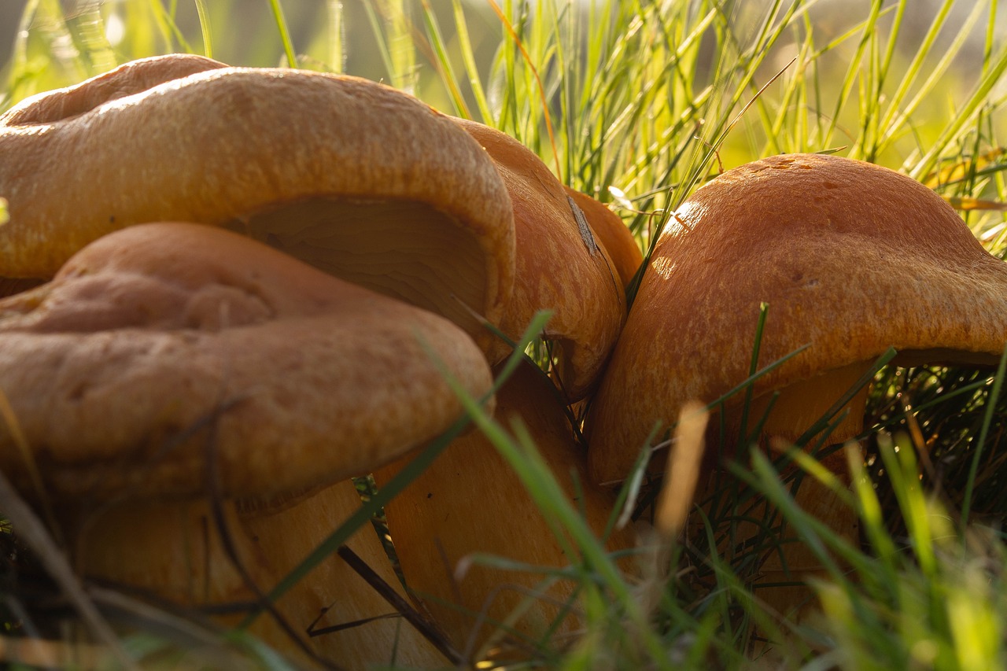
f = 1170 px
wondering how long the pale mushroom stem at (266, 559) is
A) 5.5 cm B) 10.1 cm
A) 5.5 cm
How far off is the pale mushroom stem at (266, 559) from the wrinkled mushroom cap at (555, 266)?
A) 20.8 cm B) 6.6 cm C) 11.7 cm
B) 6.6 cm
Which is more close to camera, the pale mushroom stem at (266, 559) or the wrinkled mushroom cap at (555, 266)?
A) the wrinkled mushroom cap B) the pale mushroom stem
B) the pale mushroom stem
